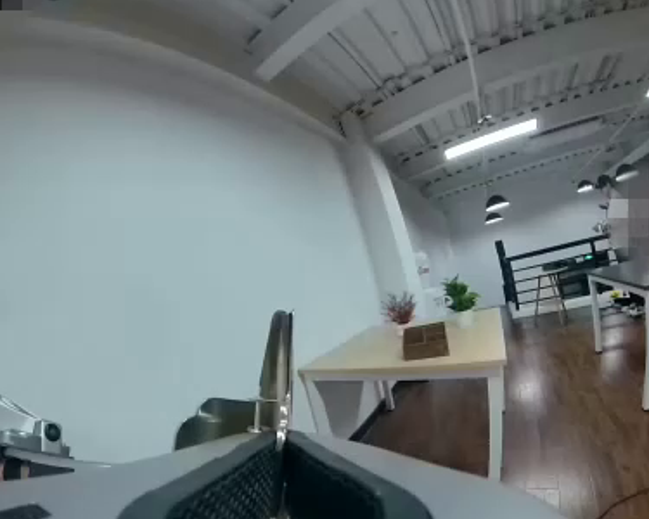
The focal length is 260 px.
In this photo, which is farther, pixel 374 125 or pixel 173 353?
pixel 374 125

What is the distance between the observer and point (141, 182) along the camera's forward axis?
958mm

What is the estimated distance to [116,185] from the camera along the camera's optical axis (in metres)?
0.865

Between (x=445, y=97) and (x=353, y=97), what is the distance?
0.891m

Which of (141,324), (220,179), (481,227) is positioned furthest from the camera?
(481,227)

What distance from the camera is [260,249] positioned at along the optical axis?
1.414 metres

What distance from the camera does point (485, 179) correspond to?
16.922 ft

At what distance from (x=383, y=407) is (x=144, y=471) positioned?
2.327m

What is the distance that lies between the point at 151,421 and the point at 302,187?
1.715 metres

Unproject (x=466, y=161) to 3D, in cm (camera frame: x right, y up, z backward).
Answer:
(277.1, 195.0, -487.6)

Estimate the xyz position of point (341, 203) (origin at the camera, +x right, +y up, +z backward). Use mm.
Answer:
(158, 506, -2379)

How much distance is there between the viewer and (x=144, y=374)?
0.749m

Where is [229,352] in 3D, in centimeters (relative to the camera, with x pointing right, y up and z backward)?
(-42.4, -41.1, -106.8)

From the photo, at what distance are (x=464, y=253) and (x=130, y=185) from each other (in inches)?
239.15

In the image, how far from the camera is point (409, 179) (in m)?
4.455

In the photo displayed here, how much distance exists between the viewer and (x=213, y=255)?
1.157 metres

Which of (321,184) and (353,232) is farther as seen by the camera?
(353,232)

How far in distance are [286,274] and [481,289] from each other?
5.468 metres

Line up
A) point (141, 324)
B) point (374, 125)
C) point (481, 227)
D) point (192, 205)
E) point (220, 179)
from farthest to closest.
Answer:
point (481, 227), point (374, 125), point (220, 179), point (192, 205), point (141, 324)

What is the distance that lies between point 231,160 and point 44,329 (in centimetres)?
123.9

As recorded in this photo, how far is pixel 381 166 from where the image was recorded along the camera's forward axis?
2892 millimetres

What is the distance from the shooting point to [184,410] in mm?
815

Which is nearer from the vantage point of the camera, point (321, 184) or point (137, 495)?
point (137, 495)
